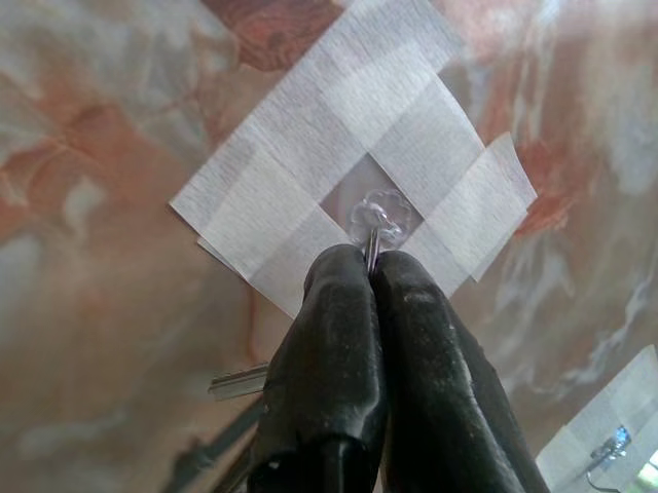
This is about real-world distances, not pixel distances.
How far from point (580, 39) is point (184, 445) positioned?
21.0 centimetres

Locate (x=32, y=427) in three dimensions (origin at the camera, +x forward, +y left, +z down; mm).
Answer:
(128, 92, 58)

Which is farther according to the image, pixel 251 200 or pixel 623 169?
pixel 623 169

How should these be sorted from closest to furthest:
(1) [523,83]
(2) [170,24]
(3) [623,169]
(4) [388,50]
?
(2) [170,24] → (4) [388,50] → (1) [523,83] → (3) [623,169]

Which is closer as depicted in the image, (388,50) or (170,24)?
(170,24)

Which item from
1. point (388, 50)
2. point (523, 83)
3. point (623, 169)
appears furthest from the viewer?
point (623, 169)

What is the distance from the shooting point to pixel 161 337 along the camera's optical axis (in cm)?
13.3

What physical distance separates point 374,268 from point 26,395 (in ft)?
0.369

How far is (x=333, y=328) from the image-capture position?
0.201ft

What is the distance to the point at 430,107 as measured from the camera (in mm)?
142

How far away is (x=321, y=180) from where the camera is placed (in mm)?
135

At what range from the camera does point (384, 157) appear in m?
0.141

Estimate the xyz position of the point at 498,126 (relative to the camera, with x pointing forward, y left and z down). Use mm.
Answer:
(154, -63, -42)

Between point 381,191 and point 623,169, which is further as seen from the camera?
point 623,169

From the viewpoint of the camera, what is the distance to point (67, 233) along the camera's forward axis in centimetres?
11.5

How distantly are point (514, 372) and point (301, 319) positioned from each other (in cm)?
17.4

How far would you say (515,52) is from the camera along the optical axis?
149mm

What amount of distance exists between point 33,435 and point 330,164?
4.96 inches

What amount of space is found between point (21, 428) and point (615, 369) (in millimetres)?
279

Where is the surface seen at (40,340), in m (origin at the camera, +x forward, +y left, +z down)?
(0.121, 0.085, 0.030)

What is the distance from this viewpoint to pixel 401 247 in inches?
6.03

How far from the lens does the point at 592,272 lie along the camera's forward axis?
202 millimetres
